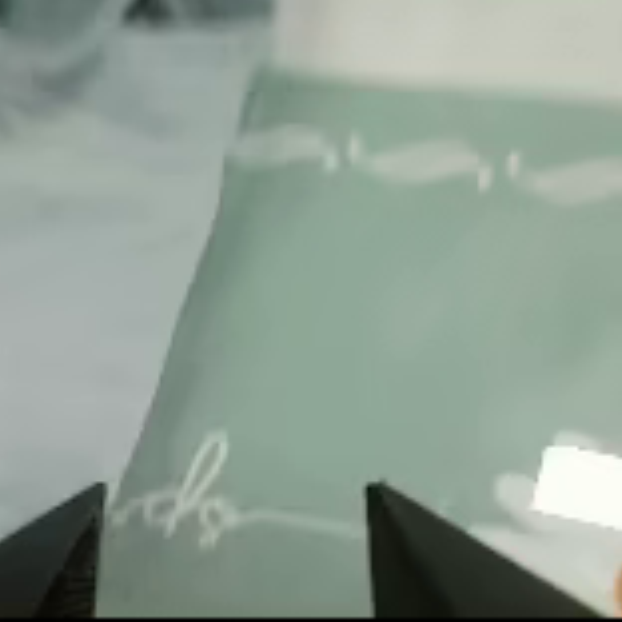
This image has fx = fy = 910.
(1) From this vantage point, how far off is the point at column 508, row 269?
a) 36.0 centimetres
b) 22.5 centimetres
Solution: b) 22.5 centimetres
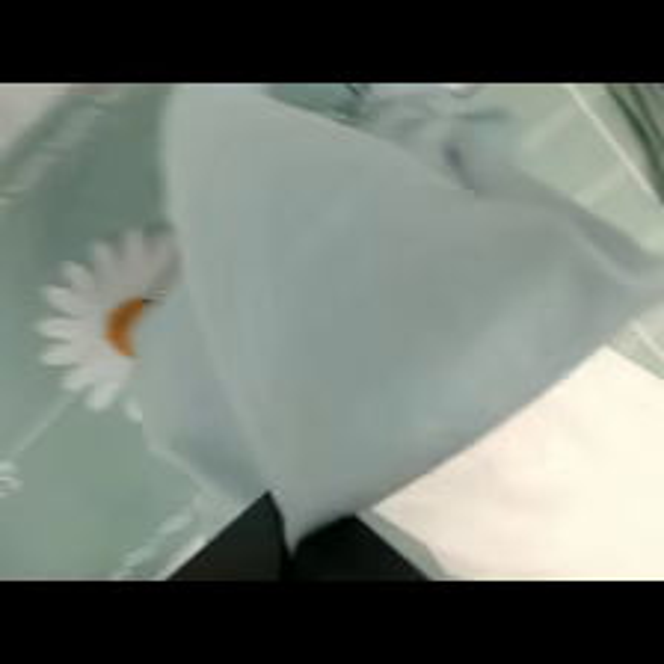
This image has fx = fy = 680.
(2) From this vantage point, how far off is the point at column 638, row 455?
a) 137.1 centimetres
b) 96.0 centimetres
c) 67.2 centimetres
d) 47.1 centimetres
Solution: d) 47.1 centimetres
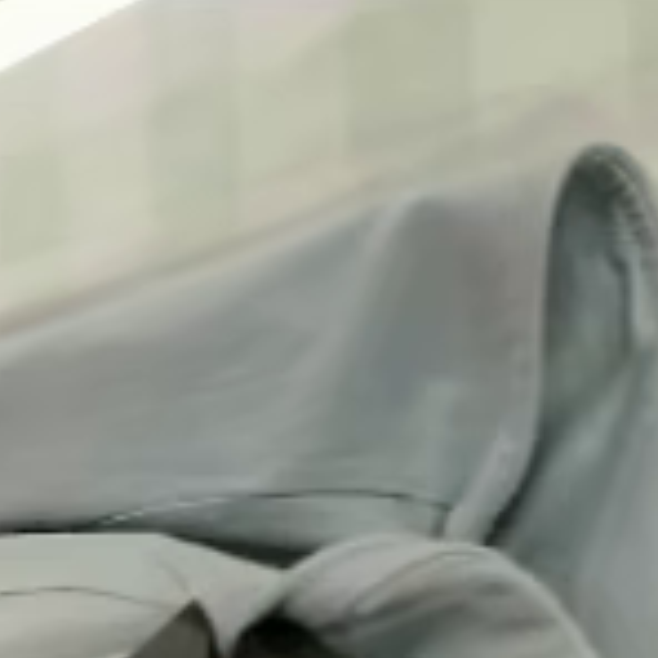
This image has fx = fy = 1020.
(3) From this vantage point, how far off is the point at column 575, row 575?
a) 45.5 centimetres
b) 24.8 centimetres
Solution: b) 24.8 centimetres
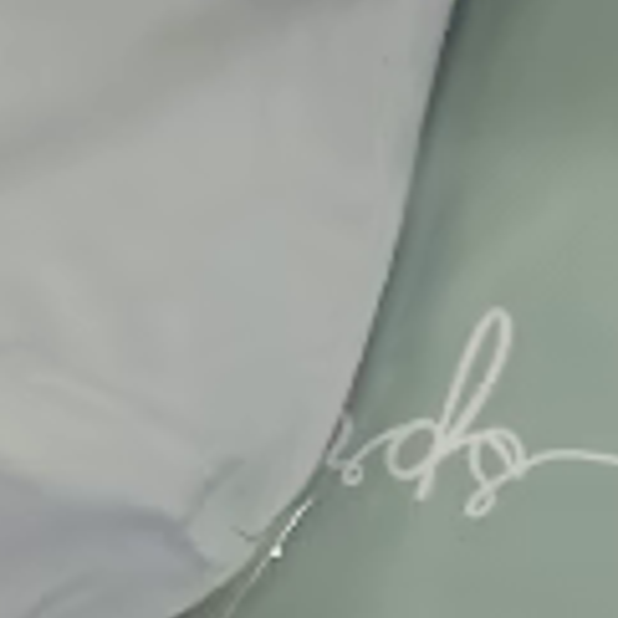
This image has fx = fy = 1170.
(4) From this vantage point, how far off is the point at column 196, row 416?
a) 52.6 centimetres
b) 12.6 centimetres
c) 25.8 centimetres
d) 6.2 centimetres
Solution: c) 25.8 centimetres
